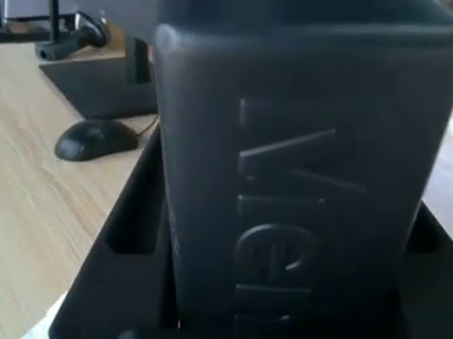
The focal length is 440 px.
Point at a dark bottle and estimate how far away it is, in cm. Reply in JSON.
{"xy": [306, 39], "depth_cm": 5.0}
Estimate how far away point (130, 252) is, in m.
0.083
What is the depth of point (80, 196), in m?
0.429
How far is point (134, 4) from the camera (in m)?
0.560
